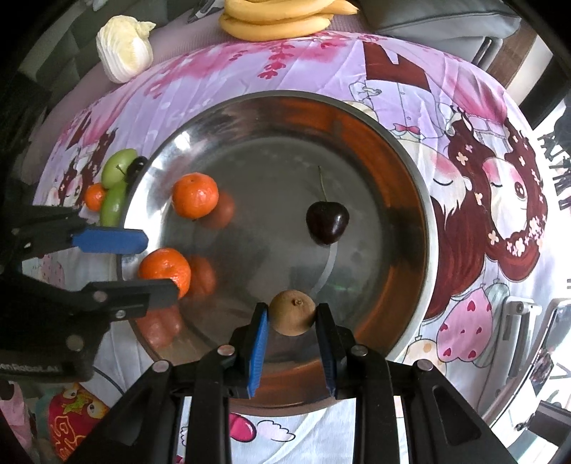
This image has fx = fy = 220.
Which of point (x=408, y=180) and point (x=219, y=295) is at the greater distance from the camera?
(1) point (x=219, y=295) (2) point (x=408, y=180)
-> 1
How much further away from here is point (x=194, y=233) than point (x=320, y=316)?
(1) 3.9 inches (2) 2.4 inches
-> 2
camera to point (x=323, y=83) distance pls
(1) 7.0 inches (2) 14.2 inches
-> 1
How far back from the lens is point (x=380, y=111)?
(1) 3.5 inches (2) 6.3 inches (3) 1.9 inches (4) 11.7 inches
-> 2
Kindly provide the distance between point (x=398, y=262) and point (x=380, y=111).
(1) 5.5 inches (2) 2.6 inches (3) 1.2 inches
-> 1
